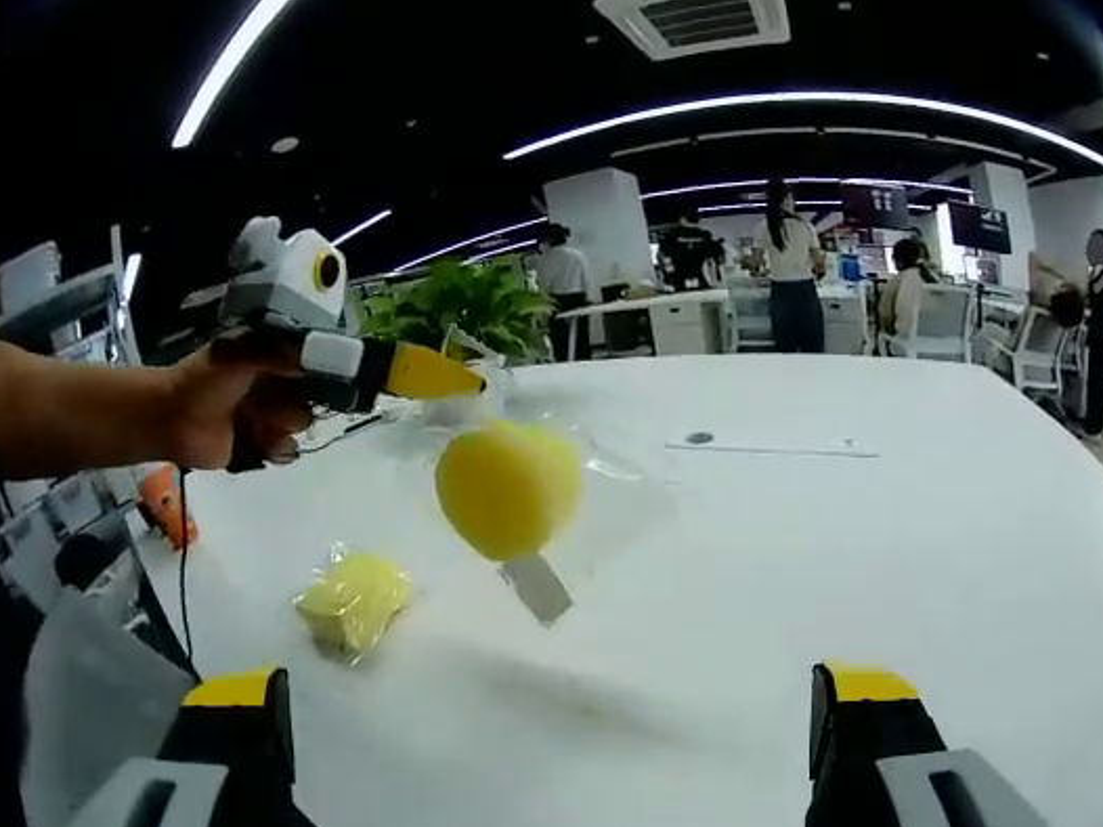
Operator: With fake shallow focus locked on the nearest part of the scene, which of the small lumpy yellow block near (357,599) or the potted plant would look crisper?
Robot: the small lumpy yellow block
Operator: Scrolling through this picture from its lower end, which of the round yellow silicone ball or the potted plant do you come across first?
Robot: the round yellow silicone ball
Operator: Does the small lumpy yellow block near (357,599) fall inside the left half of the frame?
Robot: yes
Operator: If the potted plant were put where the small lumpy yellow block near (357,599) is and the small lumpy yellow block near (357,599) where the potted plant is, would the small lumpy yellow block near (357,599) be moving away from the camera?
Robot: yes
